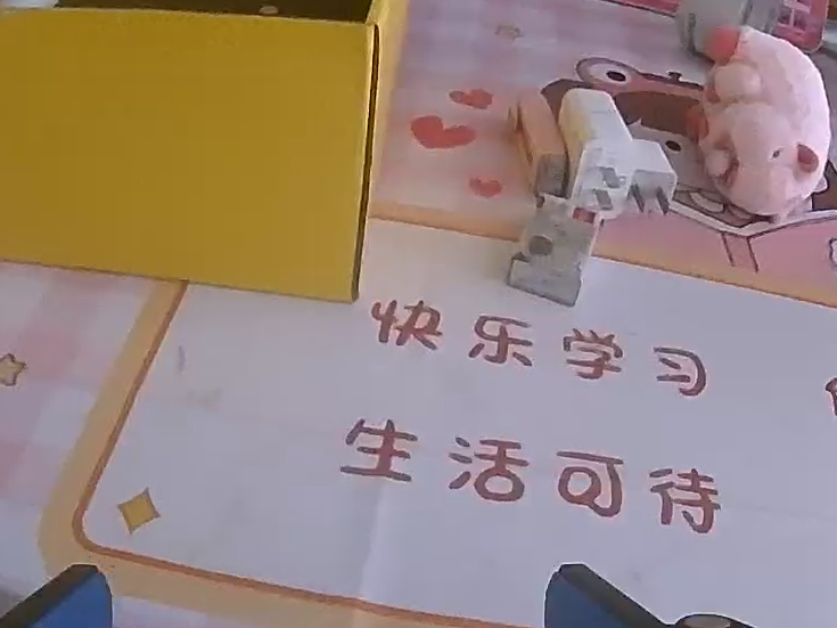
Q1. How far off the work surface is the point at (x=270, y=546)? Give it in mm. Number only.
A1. 0

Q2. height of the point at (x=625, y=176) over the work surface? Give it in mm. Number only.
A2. 26

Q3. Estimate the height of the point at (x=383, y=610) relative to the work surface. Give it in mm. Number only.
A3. 0

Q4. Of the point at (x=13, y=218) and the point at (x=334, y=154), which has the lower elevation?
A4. point at (x=13, y=218)

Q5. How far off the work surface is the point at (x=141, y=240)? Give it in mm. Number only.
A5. 21

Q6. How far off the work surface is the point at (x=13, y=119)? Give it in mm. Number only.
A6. 74

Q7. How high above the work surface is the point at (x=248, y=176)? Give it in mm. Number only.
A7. 57

